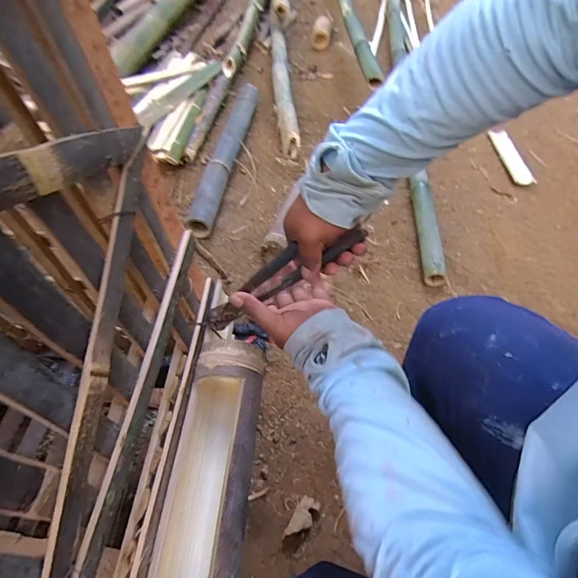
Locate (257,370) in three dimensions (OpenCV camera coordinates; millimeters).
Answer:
(-37, 96, 445)

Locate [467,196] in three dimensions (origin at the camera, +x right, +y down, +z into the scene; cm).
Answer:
(58.8, -30.4, 124.8)

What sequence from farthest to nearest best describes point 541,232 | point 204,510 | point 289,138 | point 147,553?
point 289,138 → point 541,232 → point 204,510 → point 147,553

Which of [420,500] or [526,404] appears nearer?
[420,500]

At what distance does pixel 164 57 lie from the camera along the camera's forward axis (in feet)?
7.222

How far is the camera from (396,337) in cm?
92.6

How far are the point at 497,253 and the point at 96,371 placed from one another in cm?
110.6

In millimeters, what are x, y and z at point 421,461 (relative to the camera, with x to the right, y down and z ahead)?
(102, 133, 292)

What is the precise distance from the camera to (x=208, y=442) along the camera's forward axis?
17.29 inches

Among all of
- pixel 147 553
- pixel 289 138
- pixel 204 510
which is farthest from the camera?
pixel 289 138

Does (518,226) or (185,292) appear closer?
(185,292)

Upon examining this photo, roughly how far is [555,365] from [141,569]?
47.2cm

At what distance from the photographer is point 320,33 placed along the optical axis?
2.173m

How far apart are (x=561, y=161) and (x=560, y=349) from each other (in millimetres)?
1242

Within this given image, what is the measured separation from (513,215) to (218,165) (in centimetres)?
99.2

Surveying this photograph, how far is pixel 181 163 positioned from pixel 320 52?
129.0 centimetres

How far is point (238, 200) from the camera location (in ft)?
4.268

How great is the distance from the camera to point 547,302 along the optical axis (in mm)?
964

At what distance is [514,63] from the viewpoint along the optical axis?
26.1 cm

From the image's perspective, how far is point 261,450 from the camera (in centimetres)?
76.9

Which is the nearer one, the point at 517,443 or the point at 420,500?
the point at 420,500

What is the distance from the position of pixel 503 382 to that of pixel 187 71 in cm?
203.7

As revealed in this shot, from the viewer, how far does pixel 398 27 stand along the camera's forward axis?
234.8cm
